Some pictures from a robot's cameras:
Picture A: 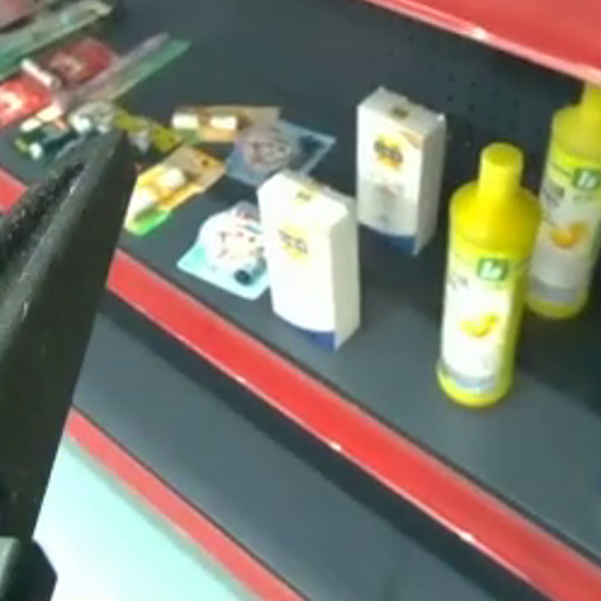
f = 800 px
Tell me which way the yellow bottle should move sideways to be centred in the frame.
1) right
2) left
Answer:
2) left
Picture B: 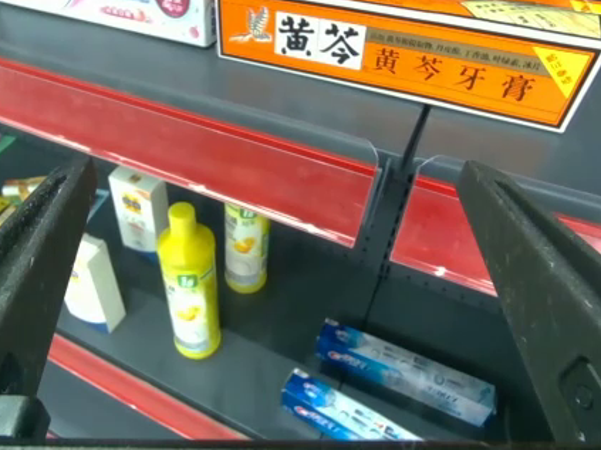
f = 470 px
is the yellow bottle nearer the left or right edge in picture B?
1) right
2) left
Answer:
2) left
